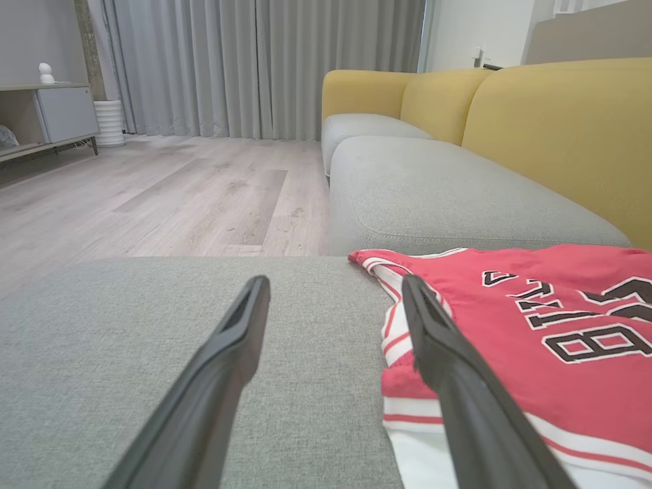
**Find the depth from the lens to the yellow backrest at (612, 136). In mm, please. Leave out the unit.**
737

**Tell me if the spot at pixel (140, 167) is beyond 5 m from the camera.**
no

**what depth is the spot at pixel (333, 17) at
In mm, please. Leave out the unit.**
3115

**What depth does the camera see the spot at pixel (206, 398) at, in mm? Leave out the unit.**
65

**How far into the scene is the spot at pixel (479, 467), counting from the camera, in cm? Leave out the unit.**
5.7

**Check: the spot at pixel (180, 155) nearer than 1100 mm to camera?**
no

